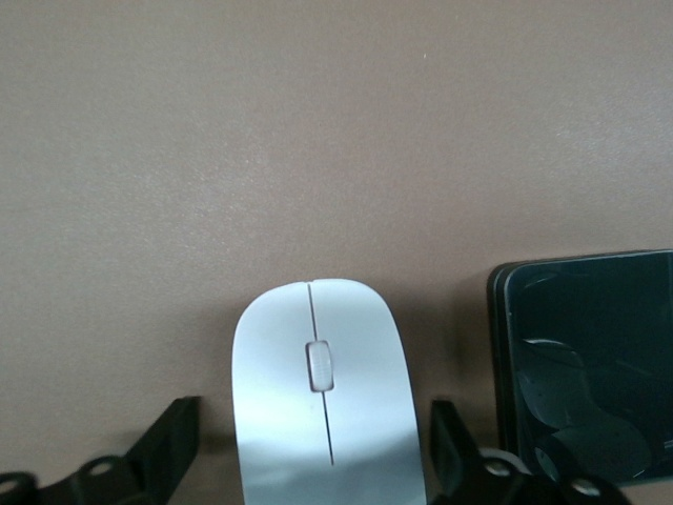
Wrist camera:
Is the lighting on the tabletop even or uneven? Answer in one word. Uneven
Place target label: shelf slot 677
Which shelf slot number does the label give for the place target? The label gives shelf slot 677.
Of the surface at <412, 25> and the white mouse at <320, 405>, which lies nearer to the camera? white mouse at <320, 405>
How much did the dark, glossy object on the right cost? I can't tell its price from the photo.
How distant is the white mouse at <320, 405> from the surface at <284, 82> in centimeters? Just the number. 11.6
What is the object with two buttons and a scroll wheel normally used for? It is normally used to move a pointer and click on things on a computer.
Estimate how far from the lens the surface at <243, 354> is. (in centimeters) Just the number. 13.2
